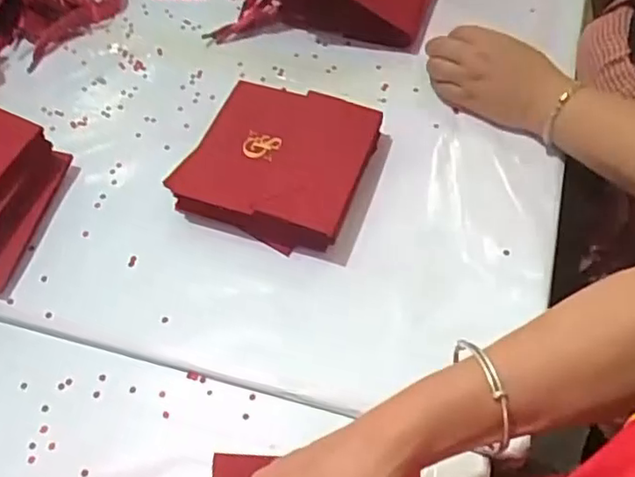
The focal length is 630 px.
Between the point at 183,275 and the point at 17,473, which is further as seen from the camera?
the point at 183,275

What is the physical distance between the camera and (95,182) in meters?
0.570

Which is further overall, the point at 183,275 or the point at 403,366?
the point at 183,275

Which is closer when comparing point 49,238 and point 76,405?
point 76,405

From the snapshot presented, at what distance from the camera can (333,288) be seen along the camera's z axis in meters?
0.494

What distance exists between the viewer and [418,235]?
0.520 m

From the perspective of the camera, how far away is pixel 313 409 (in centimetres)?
45.1

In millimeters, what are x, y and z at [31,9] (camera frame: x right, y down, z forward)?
(-300, -240, 657)

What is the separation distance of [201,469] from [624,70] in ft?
1.573

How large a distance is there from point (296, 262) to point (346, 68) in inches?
9.21

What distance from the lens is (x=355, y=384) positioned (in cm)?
45.8

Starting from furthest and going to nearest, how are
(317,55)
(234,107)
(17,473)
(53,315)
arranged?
(317,55) → (234,107) → (53,315) → (17,473)

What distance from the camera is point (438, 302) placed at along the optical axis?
491mm

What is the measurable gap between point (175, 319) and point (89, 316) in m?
0.070

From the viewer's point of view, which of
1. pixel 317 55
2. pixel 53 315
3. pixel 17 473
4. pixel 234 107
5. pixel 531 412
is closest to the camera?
pixel 531 412

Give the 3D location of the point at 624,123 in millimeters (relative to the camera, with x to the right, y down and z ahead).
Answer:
(240, -90, 491)

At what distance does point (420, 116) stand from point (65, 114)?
348 millimetres

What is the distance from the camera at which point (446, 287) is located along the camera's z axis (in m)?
0.498

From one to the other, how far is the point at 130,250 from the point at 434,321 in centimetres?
25.7

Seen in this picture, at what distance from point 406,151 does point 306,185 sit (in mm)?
119

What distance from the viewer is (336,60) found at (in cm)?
63.8

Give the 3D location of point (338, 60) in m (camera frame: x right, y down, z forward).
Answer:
(0.021, -0.182, 0.640)

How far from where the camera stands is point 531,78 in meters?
0.563
